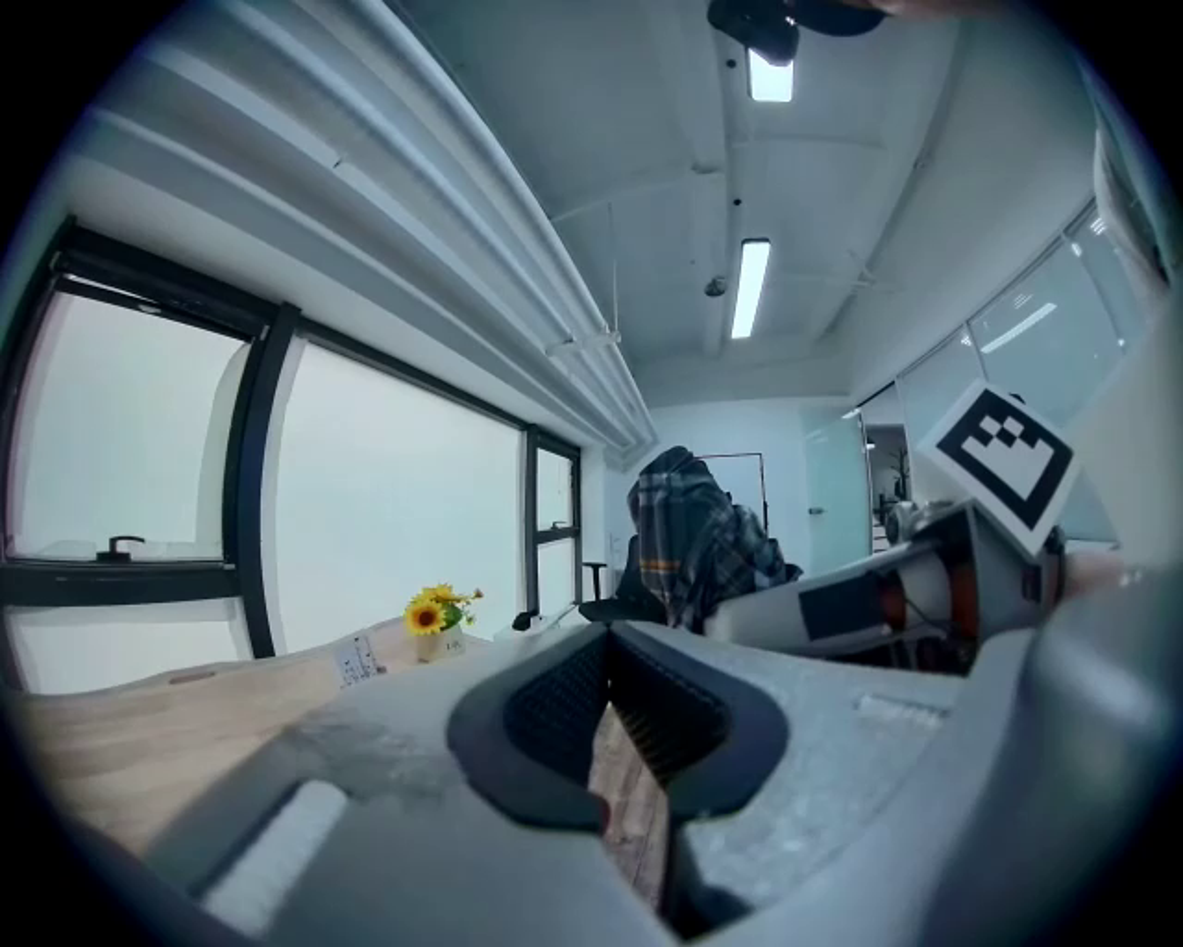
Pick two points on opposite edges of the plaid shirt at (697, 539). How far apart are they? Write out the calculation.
True size ≈ 7.1 cm
Opposite edges: (644, 584), (738, 507)
Size in pixels = √((738 − 644)² + (584 − 507)²) = 122 px
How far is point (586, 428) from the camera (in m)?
2.48
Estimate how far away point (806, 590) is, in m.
0.09
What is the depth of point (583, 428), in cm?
239.8
